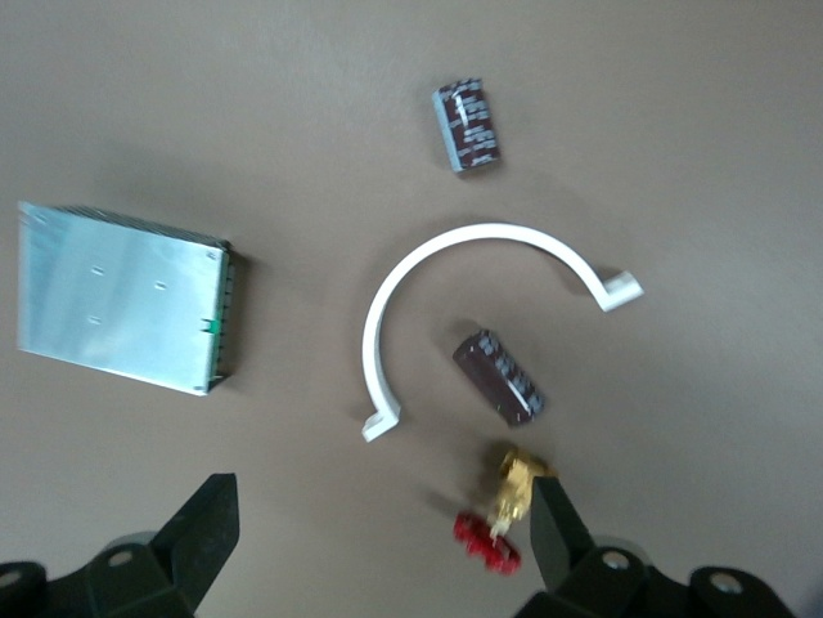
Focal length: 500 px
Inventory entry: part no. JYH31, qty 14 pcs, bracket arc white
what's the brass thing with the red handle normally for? It looks like a valve, used to open, close or adjust the flow of a fluid.
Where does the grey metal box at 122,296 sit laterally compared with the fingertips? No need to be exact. left: 174mm
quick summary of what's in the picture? An open black gripper is over a plain grey-beige surface with a silver metal box, two dark cylindrical capacitors, a white C-shaped part and a brass fitting with a red handle.
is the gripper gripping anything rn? No, the jaws are open.
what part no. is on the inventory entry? The part number is JYH31.
